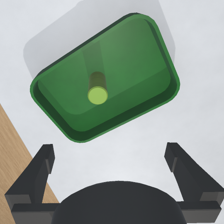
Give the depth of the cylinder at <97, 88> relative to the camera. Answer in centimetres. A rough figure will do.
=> Somewhere near 22 centimetres.
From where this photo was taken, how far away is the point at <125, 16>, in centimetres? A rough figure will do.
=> The point at <125, 16> sits about 23 centimetres away.
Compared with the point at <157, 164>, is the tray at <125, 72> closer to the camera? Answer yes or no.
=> yes
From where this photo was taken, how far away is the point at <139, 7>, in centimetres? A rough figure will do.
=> 24 centimetres or so.
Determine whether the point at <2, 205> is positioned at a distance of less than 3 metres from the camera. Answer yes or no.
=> yes
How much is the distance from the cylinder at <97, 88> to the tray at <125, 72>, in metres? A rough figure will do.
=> 0.07 metres
